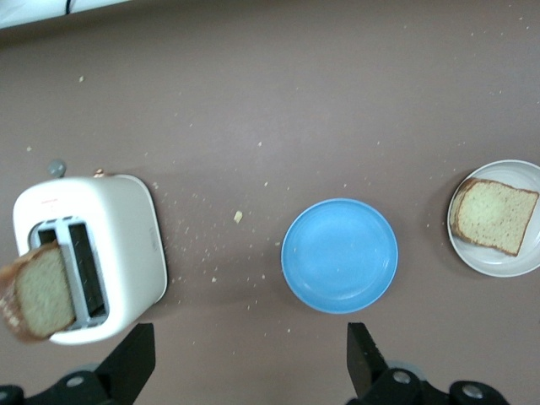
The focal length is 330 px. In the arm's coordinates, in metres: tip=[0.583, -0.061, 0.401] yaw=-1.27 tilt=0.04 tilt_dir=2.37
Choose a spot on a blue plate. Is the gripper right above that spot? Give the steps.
Blue plate: at (340, 245)
Going straight down, the gripper lands at: (274, 216)
Error right in the image: about 0.113 m
Error up in the image: about -0.051 m
Image right, in the arm's axes = (cos(yaw), sin(yaw)) = (cos(-1.27), sin(-1.27)) = (0.296, -0.955)
Image up, in the arm's axes = (-sin(yaw), cos(yaw)) = (0.955, 0.296)
Move = error right * image right + error up * image up = 0.113 * (0.296, -0.955) + (-0.051) * (0.955, 0.296) = (-0.015, -0.123) m
New position = tip + move = (0.583, -0.061) + (-0.015, -0.123) = (0.568, -0.184) m
Distance to move = sqrt((-0.015)^2 + (-0.123)^2) = 0.124 m
Lined up (within 0.02 m)? 0.124 >= 0.02, so no
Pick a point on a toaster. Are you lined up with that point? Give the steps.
Toaster: at (102, 219)
Going straight down, the gripper lands at: (274, 216)
Error right in the image: about -0.219 m
Error up in the image: about 0.021 m
Image right, in the arm's axes = (cos(yaw), sin(yaw)) = (cos(-1.27), sin(-1.27)) = (0.296, -0.955)
Image up, in the arm's axes = (-sin(yaw), cos(yaw)) = (0.955, 0.296)
Move = error right * image right + error up * image up = -0.219 * (0.296, -0.955) + 0.021 * (0.955, 0.296) = (-0.045, 0.215) m
New position = tip + move = (0.583, -0.061) + (-0.045, 0.215) = (0.538, 0.154) m
Distance to move = sqrt((-0.045)^2 + 0.215^2) = 0.220 m
Lined up (within 0.02 m)? 0.220 >= 0.02, so no
